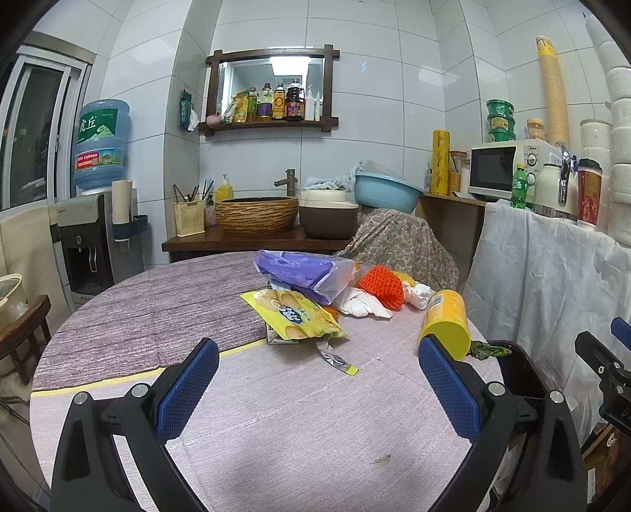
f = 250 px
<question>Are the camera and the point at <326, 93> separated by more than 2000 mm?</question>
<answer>no</answer>
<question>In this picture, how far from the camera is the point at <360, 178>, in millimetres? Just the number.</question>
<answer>1047</answer>
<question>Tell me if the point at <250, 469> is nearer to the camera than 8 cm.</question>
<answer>no</answer>
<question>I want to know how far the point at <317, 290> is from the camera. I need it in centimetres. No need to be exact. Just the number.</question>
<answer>35</answer>
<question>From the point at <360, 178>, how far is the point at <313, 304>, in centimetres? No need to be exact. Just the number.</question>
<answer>82</answer>
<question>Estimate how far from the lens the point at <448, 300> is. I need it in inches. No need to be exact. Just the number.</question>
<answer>13</answer>
